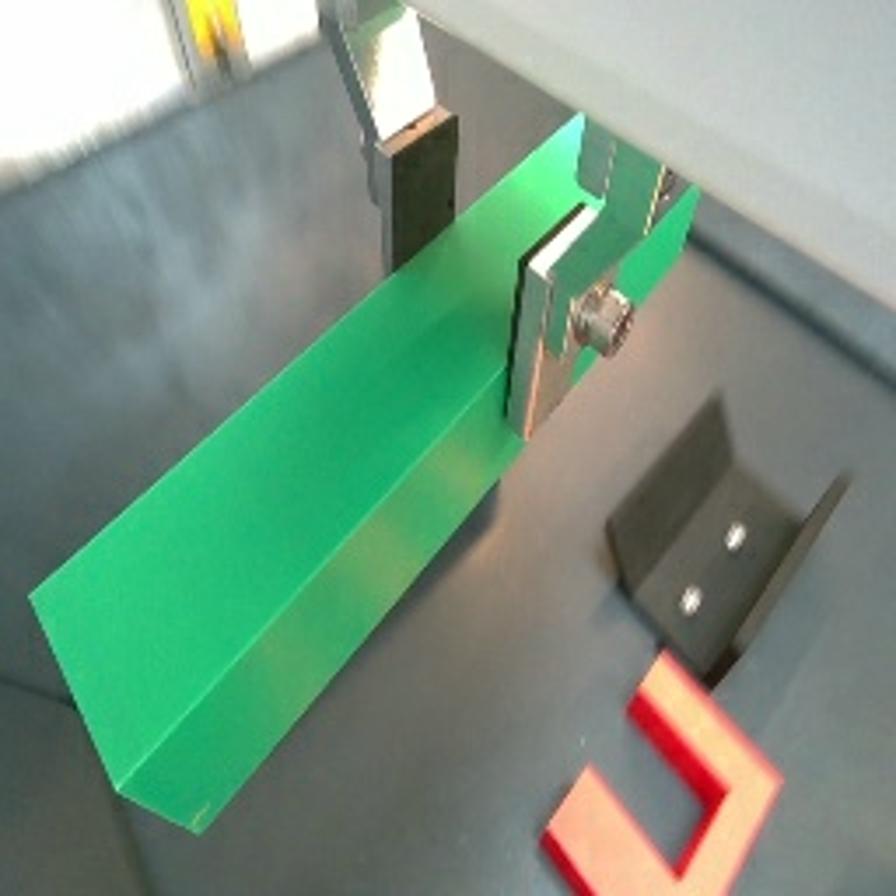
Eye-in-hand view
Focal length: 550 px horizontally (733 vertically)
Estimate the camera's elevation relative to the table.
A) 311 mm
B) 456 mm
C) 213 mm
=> A) 311 mm
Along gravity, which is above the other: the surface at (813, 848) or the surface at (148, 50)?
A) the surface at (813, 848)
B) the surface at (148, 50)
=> B) the surface at (148, 50)
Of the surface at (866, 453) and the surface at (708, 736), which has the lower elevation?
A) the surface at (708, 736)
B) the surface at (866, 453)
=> B) the surface at (866, 453)
